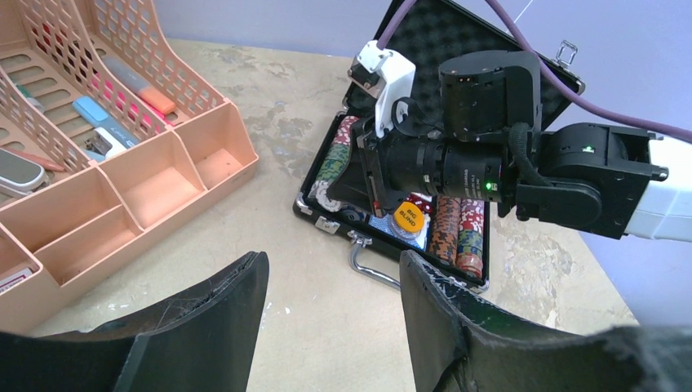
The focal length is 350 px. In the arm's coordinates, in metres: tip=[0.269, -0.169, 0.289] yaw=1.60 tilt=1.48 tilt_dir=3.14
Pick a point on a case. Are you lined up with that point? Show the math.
Case: at (441, 33)
Going straight down, the gripper lands at: (243, 375)
Gap right in the picture ~ 0.164 m
Gap up in the picture ~ 0.406 m
Picture right, in the arm's axes = (cos(yaw), sin(yaw)) = (cos(1.60), sin(1.60)) = (-0.029, 1.000)
Picture up, in the arm's axes = (-sin(yaw), cos(yaw)) = (-1.000, -0.029)
Move = gap right * picture right + gap up * picture up = 0.164 * (-0.029, 1.000) + 0.406 * (-1.000, -0.029) = (-0.411, 0.152) m
New position = tip + move = (0.269, -0.169) + (-0.411, 0.152) = (-0.142, -0.017) m
Length of the move = sqrt((-0.411)**2 + 0.152**2) = 0.438 m
Lined up (within 0.02 m)? 0.438 >= 0.02, so no
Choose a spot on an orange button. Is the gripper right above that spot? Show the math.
Orange button: at (410, 218)
Going straight down, the gripper lands at: (243, 375)
Gap right in the picture ~ 0.189 m
Gap up in the picture ~ 0.212 m
Picture right, in the arm's axes = (cos(yaw), sin(yaw)) = (cos(1.60), sin(1.60)) = (-0.029, 1.000)
Picture up, in the arm's axes = (-sin(yaw), cos(yaw)) = (-1.000, -0.029)
Move = gap right * picture right + gap up * picture up = 0.189 * (-0.029, 1.000) + 0.212 * (-1.000, -0.029) = (-0.217, 0.183) m
New position = tip + move = (0.269, -0.169) + (-0.217, 0.183) = (0.052, 0.014) m
Length of the move = sqrt((-0.217)**2 + 0.183**2) = 0.284 m
Lined up (within 0.02 m)? 0.284 >= 0.02, so no
